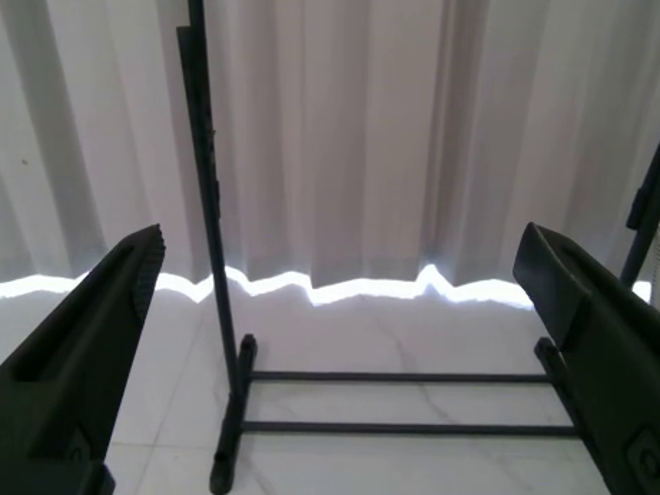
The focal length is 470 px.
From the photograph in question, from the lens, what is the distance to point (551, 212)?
120.7 centimetres

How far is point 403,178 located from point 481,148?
19.6 cm

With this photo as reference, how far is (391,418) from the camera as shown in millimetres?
993

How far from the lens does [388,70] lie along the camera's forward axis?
106.1 centimetres

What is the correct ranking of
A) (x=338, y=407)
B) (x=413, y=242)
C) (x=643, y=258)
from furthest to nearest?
(x=413, y=242) > (x=338, y=407) > (x=643, y=258)

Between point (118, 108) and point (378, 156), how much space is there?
0.627 meters

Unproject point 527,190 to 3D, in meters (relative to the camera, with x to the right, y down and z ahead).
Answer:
(0.486, -0.140, 1.186)

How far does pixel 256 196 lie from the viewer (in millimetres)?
1236

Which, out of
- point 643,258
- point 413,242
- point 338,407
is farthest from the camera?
point 413,242

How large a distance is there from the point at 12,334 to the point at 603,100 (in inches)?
58.66

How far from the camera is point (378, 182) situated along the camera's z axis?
1.191m

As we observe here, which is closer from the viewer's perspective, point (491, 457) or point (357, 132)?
point (491, 457)

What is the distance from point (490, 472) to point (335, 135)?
792 mm

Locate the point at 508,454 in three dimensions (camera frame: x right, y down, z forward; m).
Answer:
(0.349, 0.405, 0.931)

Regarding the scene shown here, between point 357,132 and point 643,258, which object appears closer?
point 643,258

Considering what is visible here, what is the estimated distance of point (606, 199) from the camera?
1.211 meters

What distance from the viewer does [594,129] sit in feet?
3.664

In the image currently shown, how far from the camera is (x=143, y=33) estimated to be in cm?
98.0

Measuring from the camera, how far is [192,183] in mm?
1177

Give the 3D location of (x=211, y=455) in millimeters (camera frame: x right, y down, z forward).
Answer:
(-229, 400, 883)

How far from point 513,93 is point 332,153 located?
16.89 inches

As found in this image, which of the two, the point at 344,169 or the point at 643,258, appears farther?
the point at 344,169

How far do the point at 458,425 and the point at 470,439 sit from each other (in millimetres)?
35
